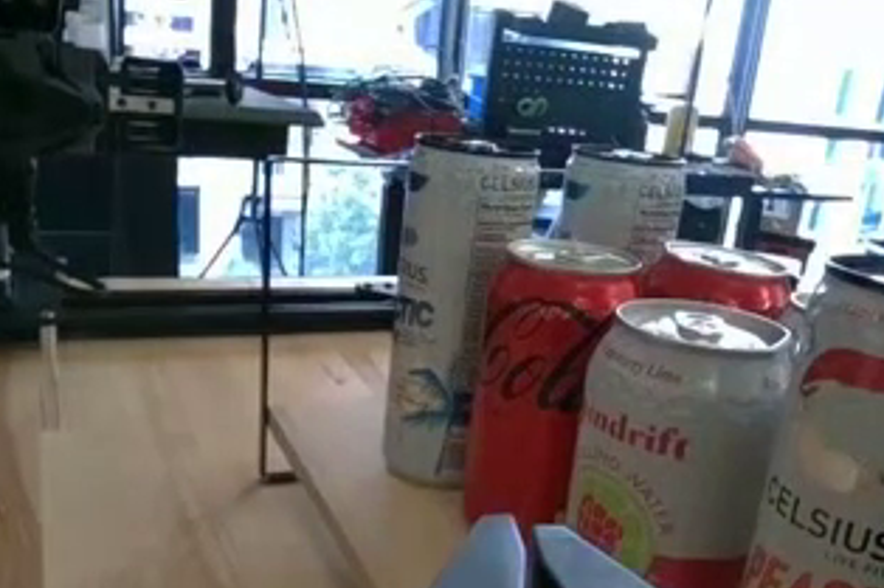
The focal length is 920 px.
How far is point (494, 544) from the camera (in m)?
0.095
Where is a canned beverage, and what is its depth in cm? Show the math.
Pixel: (477, 178)
Edges: (424, 483), (480, 142)
Size in the image = √((480 − 424)² + (483 − 142)²) = 346 px
Physical size ≈ 15.7 cm
Depth = focal length × physical size / size in the image = 920 × 15.7 / 346 = 41.7 cm
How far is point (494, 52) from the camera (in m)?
2.385
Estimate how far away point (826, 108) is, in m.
4.699
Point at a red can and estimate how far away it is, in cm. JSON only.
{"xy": [564, 282], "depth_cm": 34.4}
